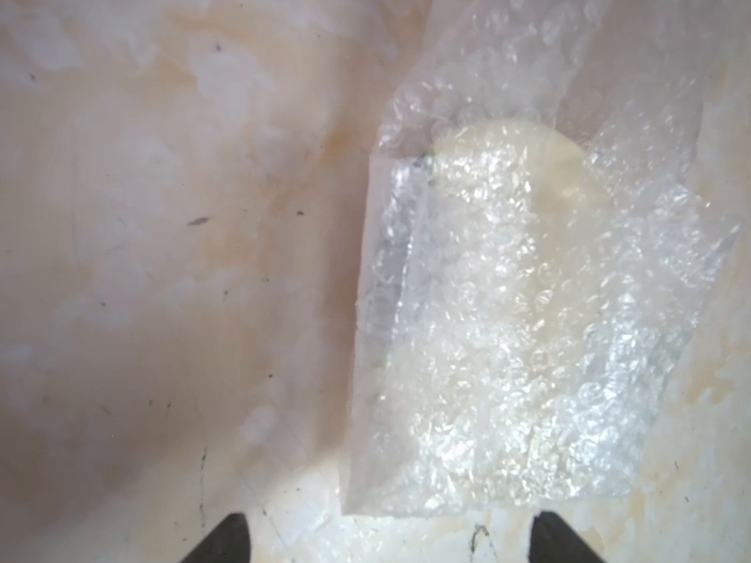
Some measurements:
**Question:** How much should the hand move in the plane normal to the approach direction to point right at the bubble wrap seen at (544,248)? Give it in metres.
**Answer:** right by 0.055, up by 0.048

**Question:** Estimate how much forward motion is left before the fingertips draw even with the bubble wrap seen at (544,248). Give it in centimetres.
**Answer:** 6.8

